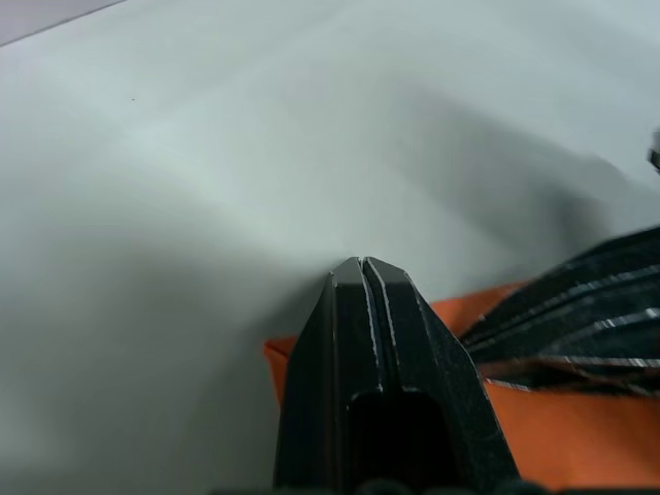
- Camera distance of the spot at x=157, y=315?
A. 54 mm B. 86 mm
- B.
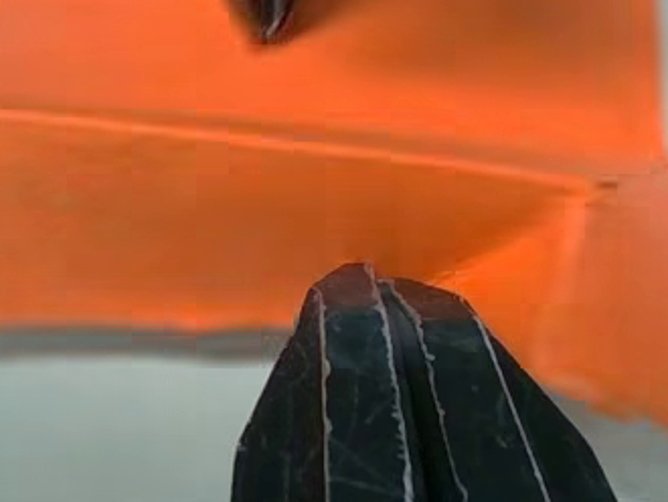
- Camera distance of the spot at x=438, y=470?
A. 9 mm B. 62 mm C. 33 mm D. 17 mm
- B.
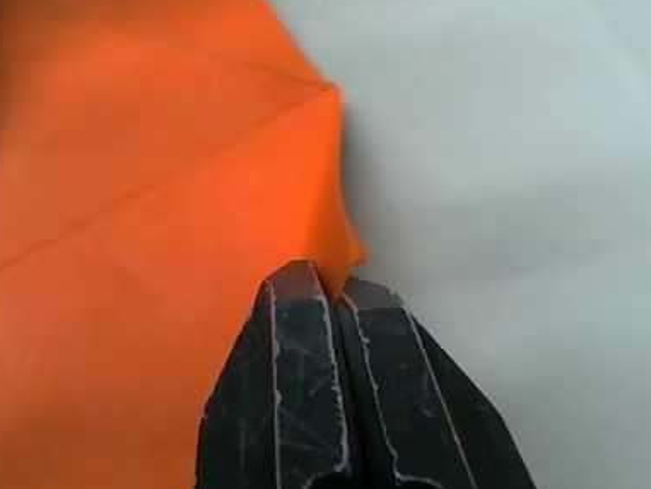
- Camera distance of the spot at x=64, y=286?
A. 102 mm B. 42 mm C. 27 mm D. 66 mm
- A.
